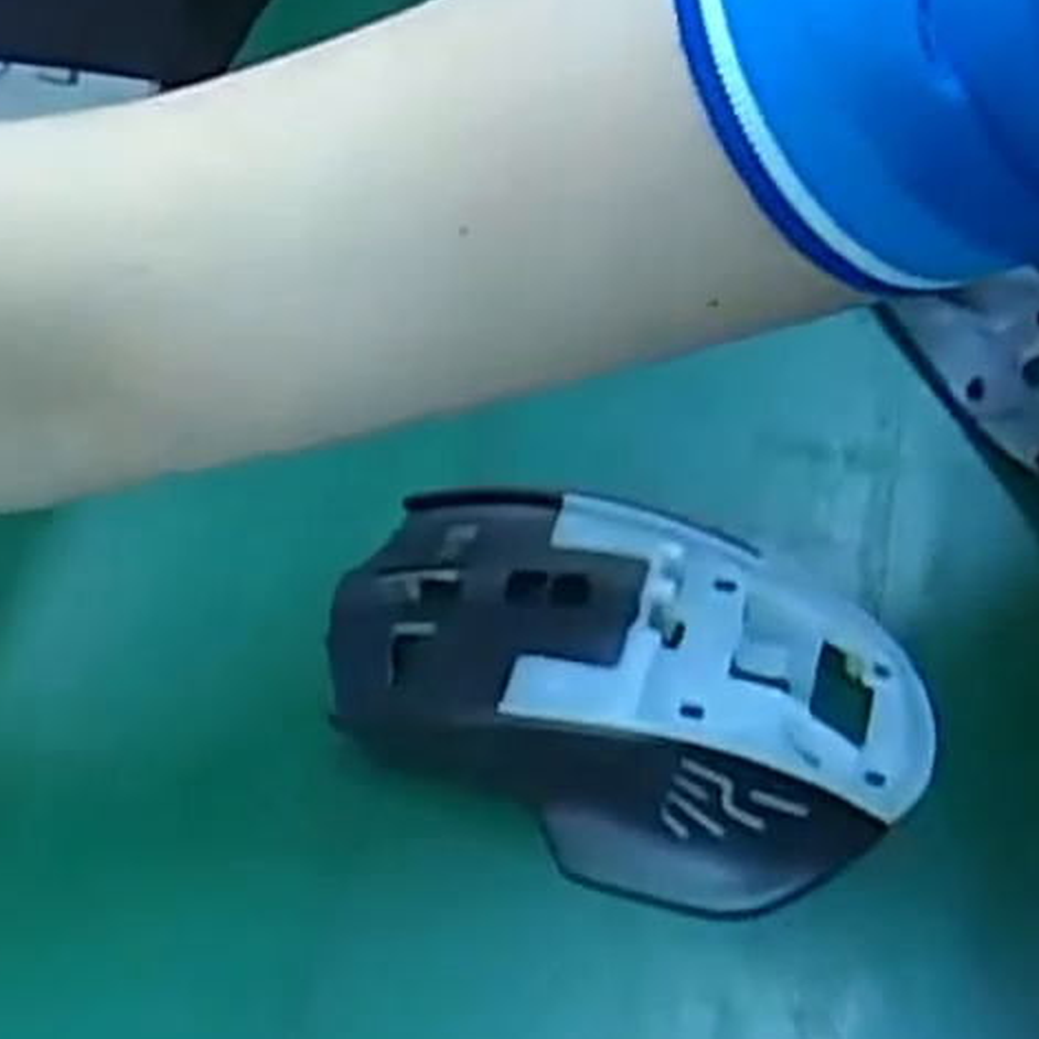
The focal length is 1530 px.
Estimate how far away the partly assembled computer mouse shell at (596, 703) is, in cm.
29.3
